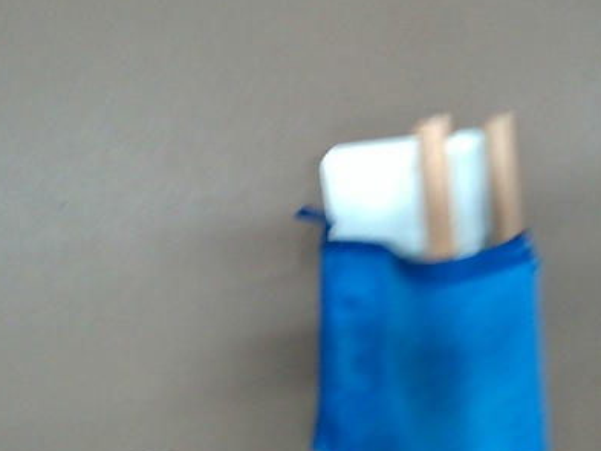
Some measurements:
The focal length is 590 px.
In the real scene, the tray at (376, 187) and the towel at (430, 389) are separated by 5.8 inches, point to point.
In the real scene, the spot at pixel (89, 311) and the rods at (433, 187) are separated by 9.3 inches, point to point.
In the real scene, the spot at pixel (332, 2) and the spot at pixel (545, 329) are separated by 10.2 inches, point to point.
In the real scene, the spot at pixel (184, 165) and the spot at pixel (236, 35) are separated by 3.4 inches, point to point.
